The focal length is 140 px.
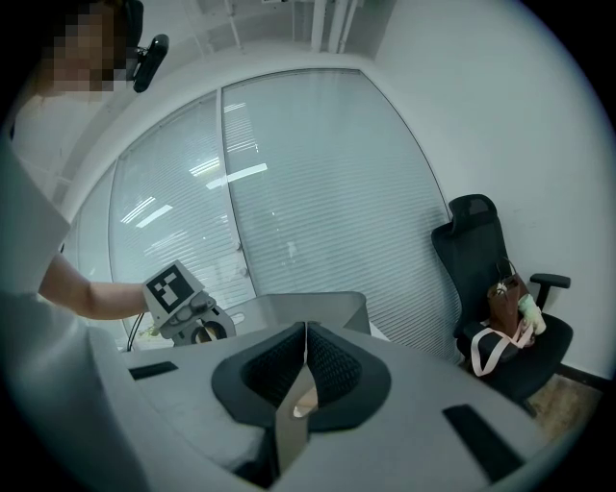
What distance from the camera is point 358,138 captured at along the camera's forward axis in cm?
63.7

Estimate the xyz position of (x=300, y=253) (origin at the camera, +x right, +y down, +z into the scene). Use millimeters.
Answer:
(-32, 27, 589)

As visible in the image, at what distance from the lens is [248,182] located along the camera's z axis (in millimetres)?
595

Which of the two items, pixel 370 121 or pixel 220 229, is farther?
pixel 370 121

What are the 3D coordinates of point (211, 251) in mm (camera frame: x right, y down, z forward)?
(-433, 21, 576)

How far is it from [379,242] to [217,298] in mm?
769

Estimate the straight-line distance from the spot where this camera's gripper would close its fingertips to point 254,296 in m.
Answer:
0.52

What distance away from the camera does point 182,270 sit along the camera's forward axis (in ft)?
0.61

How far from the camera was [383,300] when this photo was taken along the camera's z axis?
0.60 meters

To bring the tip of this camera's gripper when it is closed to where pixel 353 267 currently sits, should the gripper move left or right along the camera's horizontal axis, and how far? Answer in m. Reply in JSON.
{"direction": "right", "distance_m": 0.199}

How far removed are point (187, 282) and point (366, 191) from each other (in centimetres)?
70.2

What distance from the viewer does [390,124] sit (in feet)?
2.16

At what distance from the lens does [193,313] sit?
0.18m

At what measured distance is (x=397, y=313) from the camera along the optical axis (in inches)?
23.54

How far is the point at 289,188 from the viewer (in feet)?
1.98

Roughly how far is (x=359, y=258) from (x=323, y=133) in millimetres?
651

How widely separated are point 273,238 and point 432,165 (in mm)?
1004

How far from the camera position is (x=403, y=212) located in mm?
626

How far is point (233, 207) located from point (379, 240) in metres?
0.66

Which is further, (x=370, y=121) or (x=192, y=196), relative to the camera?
(x=370, y=121)

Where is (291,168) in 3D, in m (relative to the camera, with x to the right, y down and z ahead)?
(-0.079, -0.355, 0.608)

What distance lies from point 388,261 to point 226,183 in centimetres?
81.9

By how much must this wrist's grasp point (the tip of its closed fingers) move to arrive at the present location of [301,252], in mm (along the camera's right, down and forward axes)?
(-21, -30, 483)

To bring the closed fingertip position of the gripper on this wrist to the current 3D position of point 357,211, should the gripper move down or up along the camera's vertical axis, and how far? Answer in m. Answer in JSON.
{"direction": "up", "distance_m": 0.207}
